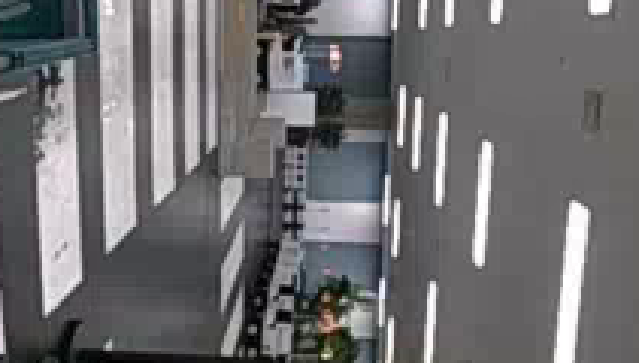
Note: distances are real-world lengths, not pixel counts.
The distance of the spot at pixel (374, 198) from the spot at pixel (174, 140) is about 798.2cm.
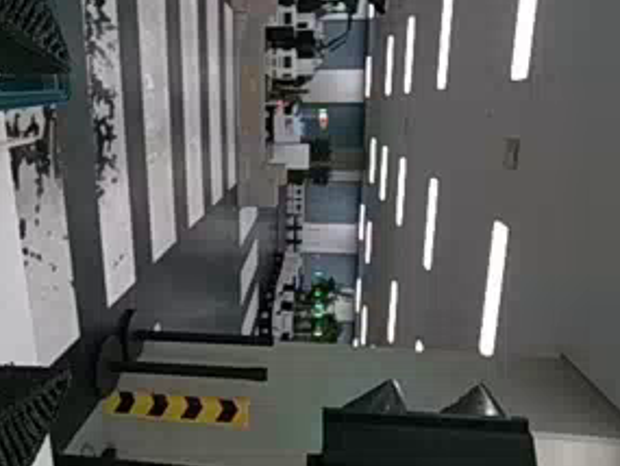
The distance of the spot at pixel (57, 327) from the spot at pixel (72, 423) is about 51.3cm.
